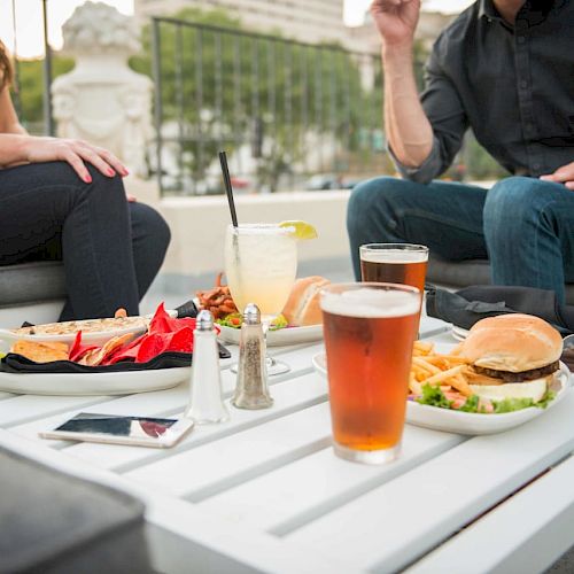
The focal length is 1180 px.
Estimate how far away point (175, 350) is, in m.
1.179
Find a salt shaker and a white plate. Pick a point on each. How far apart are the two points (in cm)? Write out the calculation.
Salt shaker: at (206, 374), depth ≈ 105.9 cm
White plate: at (279, 335), depth ≈ 136.9 cm
Gap in the image plane ≈ 6.8 cm
Depth gap = 136.9 − 105.9 = 31.0 cm
Straight-line distance = √(gap in the image plane² + depth gap²) = √(6.8² + 31.0²) = 31.7 cm
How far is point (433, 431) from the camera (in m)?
1.056
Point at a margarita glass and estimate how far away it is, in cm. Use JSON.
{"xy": [261, 271], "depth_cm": 125.9}
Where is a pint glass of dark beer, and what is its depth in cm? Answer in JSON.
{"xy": [370, 365], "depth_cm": 94.5}
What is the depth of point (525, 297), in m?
1.464
